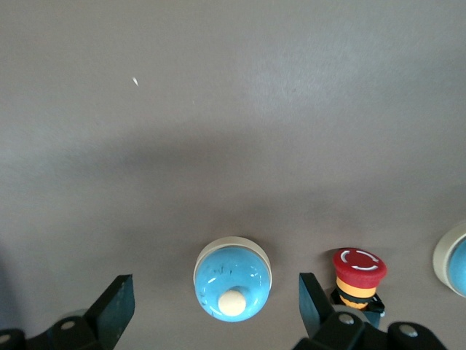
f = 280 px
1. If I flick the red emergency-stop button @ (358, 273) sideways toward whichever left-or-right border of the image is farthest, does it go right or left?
Left
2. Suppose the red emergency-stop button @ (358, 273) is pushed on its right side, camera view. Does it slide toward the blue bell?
Yes
